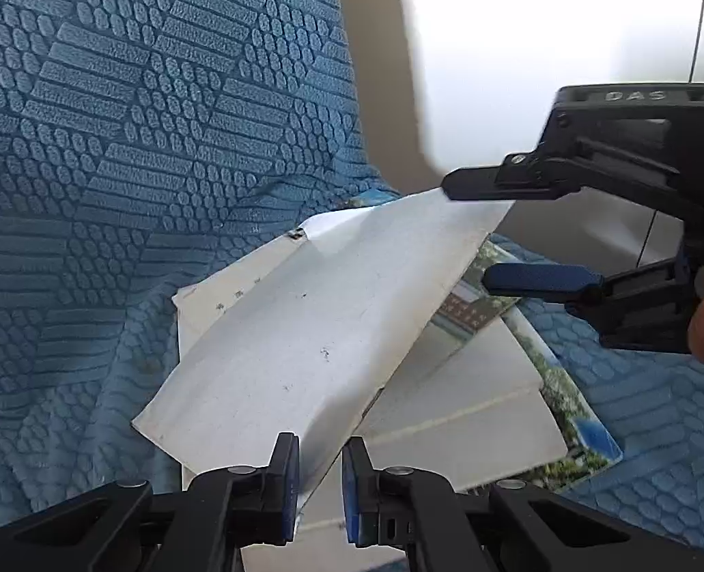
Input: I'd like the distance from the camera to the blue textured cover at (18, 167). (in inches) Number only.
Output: 10.4
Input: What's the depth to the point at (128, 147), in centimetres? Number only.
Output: 31.6
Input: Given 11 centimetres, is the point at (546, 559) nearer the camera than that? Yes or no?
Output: Yes
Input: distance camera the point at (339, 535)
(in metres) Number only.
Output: 0.217
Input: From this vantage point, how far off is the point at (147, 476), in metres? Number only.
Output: 0.246
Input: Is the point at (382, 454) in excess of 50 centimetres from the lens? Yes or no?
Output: No
